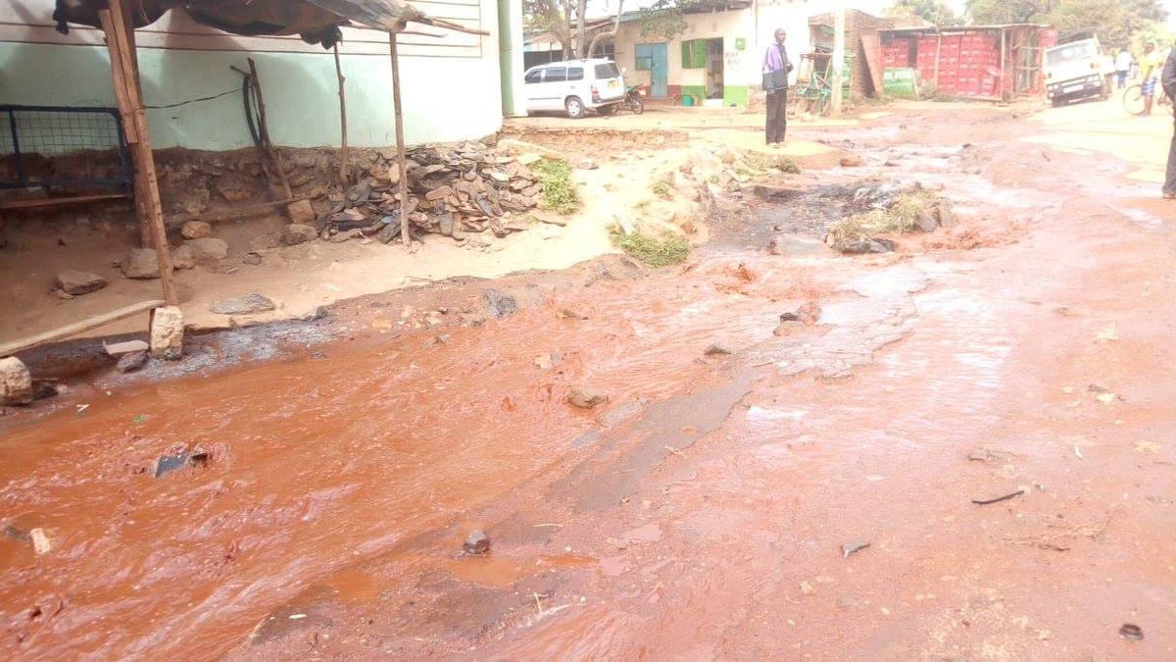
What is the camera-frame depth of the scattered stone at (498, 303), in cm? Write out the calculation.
Opposite edges: (484, 303), (517, 303)
Real span parallel to the image plane: about 32.0 cm
Span in the image = 517 - 484 = 33 px
Focal length: about 760 px
Distance from the camera = focal length * real span / span in the image = 760 * 32.0 / 33 = 737.0 cm
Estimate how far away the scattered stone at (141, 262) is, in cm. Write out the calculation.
Opposite edges: (122, 264), (158, 264)
Real span parallel to the image plane: about 34.4 cm
Span in the image = 158 - 122 = 36 px
Distance from the camera = focal length * real span / span in the image = 760 * 34.4 / 36 = 726.2 cm
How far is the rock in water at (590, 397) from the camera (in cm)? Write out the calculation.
Opposite edges: (568, 394), (605, 401)
Real span parallel to the image plane: about 25.5 cm
Span in the image = sqrt((605 - 568)^2 + (401 - 394)^2) = 38 px
Distance from the camera = focal length * real span / span in the image = 760 * 25.5 / 38 = 510.0 cm
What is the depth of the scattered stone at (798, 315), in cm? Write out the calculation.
Opposite edges: (780, 322), (820, 306)
Real span parallel to the image plane: about 35.8 cm
Span in the image = sqrt((820 - 780)^2 + (322 - 306)^2) = 43 px
Distance from the camera = focal length * real span / span in the image = 760 * 35.8 / 43 = 632.7 cm
